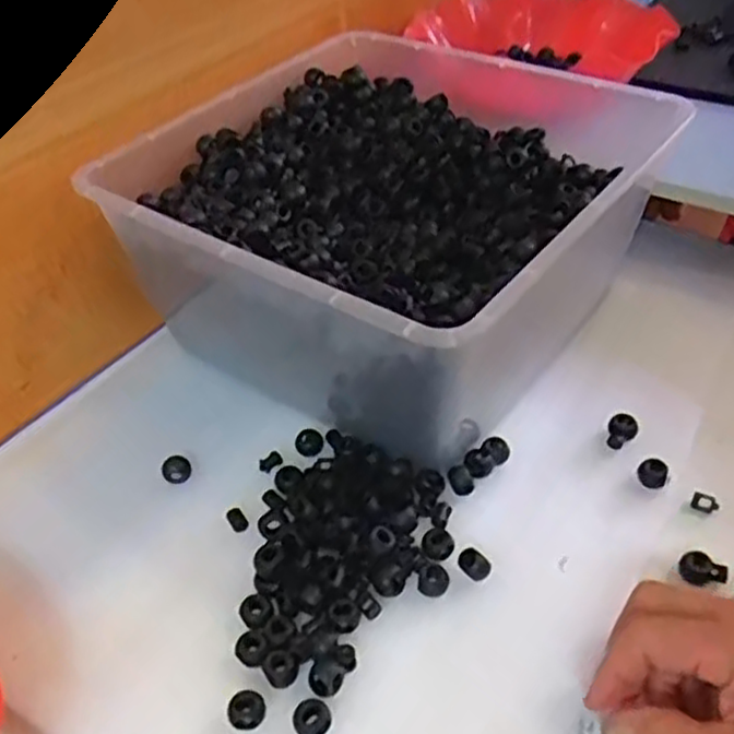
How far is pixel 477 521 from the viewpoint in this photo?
44.3 cm

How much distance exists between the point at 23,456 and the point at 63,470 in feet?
0.131

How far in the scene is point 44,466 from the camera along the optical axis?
51.4cm

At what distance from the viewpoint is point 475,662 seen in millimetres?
391

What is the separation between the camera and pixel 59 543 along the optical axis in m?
0.456

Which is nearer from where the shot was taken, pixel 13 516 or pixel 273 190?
pixel 13 516

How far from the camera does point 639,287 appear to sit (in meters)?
0.582

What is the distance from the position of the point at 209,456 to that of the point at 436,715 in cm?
21.3

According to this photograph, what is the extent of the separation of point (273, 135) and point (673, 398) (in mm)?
338

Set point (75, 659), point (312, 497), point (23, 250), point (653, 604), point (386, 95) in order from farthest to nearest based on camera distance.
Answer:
point (386, 95), point (23, 250), point (312, 497), point (75, 659), point (653, 604)

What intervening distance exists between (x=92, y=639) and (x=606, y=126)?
1.585 feet

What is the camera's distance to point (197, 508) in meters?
0.468

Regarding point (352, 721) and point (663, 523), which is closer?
point (352, 721)

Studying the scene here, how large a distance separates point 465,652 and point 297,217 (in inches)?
11.76

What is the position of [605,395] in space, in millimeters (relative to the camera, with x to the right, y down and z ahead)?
(155, 19, 506)

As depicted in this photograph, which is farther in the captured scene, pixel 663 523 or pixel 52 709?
pixel 663 523

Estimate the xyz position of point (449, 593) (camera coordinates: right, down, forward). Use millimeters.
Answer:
(44, 120, 412)

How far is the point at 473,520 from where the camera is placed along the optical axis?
443 millimetres

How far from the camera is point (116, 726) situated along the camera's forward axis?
377mm

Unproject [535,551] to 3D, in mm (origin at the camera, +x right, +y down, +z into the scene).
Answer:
(94, 103, 436)

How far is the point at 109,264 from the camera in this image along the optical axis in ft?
1.834

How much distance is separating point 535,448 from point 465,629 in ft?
0.428

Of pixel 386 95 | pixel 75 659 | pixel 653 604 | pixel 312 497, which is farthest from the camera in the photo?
pixel 386 95
